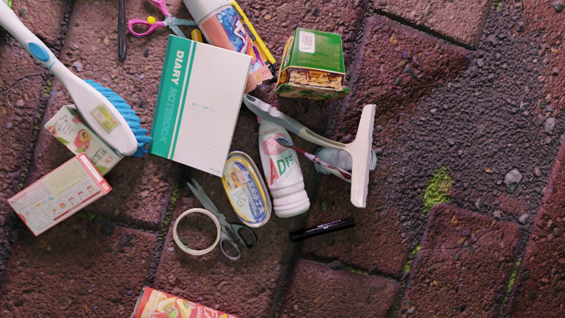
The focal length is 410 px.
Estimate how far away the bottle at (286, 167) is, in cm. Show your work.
Edges: (258, 116), (286, 217)
Physical size across the view ≈ 19.2 cm
Apparent size = √((286 - 258)² + (217 - 116)²) = 105 px
Distance from the camera = focal length · physical size / apparent size = 410 · 19.2 / 105 = 75.0 cm
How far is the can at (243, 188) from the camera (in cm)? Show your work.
Edges: (230, 150), (263, 225)
Physical size across the view ≈ 14.9 cm
Apparent size = √((263 - 230)² + (225 - 150)²) = 82 px
Distance from the camera = focal length · physical size / apparent size = 410 · 14.9 / 82 = 74.5 cm
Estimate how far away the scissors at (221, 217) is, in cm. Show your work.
Edges: (186, 182), (252, 248)
Physical size across the view ≈ 17.4 cm
Apparent size = √((252 - 186)² + (248 - 182)²) = 93 px
Distance from the camera = focal length · physical size / apparent size = 410 · 17.4 / 93 = 76.7 cm
